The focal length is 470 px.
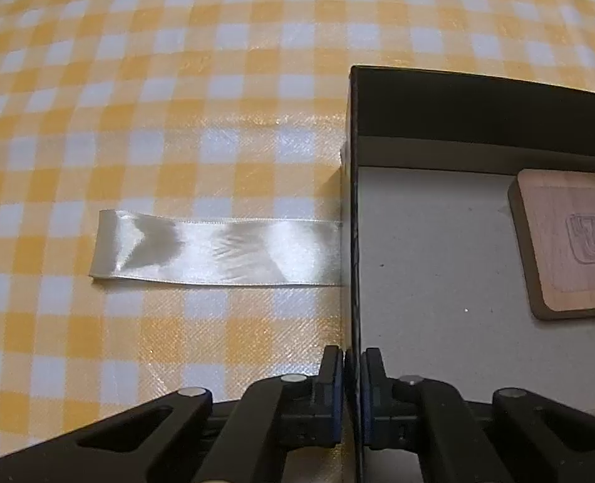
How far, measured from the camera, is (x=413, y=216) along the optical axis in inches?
8.30

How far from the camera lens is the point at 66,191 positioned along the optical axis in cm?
22.3

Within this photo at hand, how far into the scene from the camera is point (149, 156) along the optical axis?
0.23 meters

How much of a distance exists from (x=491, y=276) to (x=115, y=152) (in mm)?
197

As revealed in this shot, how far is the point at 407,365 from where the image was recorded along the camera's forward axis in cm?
18.8

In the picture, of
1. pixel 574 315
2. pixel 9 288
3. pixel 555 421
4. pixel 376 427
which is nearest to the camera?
pixel 555 421

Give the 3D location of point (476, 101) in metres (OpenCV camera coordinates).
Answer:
(0.074, -0.059, 0.179)

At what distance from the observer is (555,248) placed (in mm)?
190

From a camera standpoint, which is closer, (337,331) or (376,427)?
(376,427)

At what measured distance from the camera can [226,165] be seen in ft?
0.74

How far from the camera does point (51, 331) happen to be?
197 mm

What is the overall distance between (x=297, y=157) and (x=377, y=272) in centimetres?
7.0

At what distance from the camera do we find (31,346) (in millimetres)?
195

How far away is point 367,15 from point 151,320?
21.4 cm

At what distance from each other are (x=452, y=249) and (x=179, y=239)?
125 millimetres

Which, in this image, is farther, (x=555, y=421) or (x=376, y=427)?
(x=376, y=427)

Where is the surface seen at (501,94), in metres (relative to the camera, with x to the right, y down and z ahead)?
(0.083, -0.062, 0.173)

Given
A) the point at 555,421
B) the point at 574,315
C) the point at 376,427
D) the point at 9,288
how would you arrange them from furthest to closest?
1. the point at 9,288
2. the point at 574,315
3. the point at 376,427
4. the point at 555,421

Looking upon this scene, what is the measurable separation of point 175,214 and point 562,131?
0.19 metres

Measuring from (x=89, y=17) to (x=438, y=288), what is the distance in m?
0.28

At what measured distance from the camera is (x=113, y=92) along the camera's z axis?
0.803 ft

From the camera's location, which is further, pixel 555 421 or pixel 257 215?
pixel 257 215

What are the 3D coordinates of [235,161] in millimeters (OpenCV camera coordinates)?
(-31, -40, 228)
